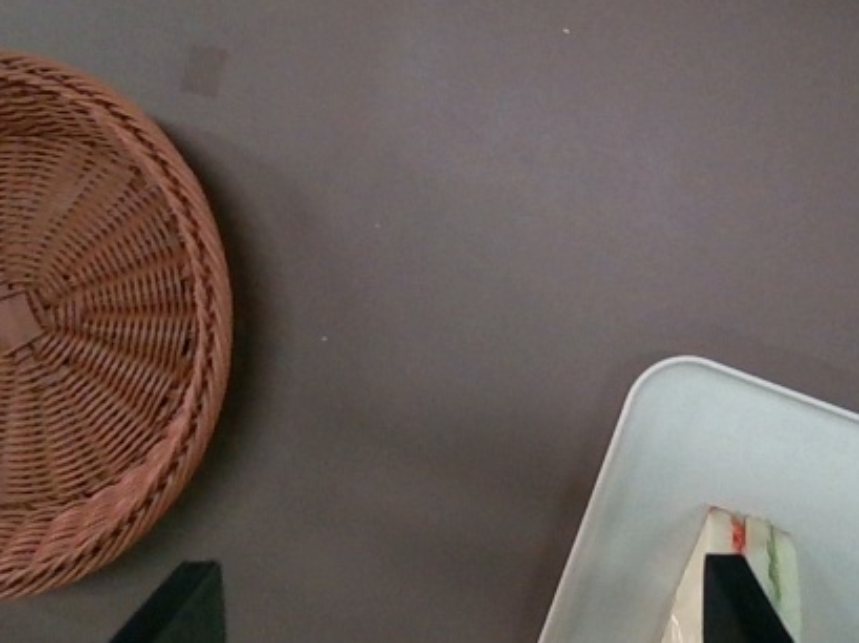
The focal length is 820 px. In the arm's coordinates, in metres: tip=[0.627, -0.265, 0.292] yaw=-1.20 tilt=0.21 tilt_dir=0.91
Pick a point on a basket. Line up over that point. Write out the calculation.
Basket: at (19, 324)
Where the gripper would land: (552, 372)
Gap right in the picture ≈ -0.310 m
Gap up in the picture ≈ 0.027 m
Picture right, in the arm's axes = (cos(yaw), sin(yaw)) = (cos(-1.20), sin(-1.20)) = (0.362, -0.932)
Picture up, in the arm's axes = (-sin(yaw), cos(yaw)) = (0.932, 0.362)
Move = gap right × picture right + gap up × picture up = -0.310 × (0.362, -0.932) + 0.027 × (0.932, 0.362) = (-0.087, 0.299) m
Target = tip + move = (0.627, -0.265) + (-0.087, 0.299) = (0.540, 0.034) m
Distance to move = √((-0.087)² + 0.299²) = 0.311 m
Already lined up (within 0.02 m)? 0.311 ≥ 0.02, so no
